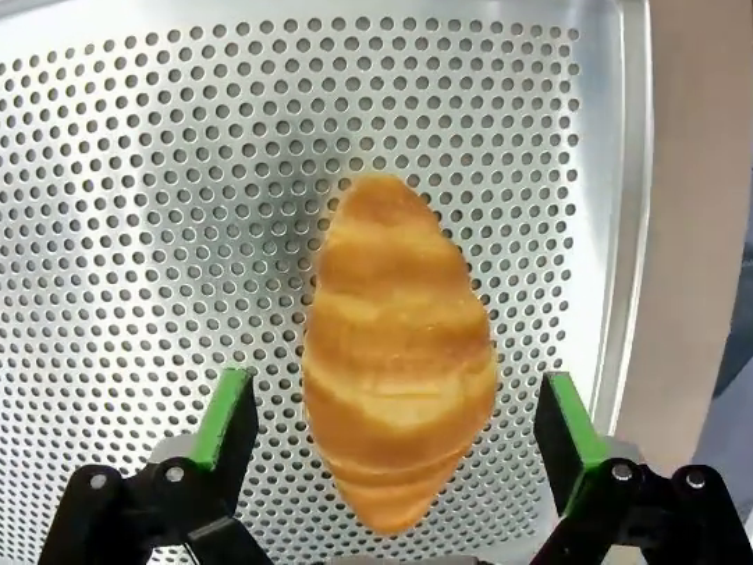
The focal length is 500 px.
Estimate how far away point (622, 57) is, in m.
0.179
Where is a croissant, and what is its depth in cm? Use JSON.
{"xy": [398, 349], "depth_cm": 14.6}
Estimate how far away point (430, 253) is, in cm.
15.2
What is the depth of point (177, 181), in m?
0.163
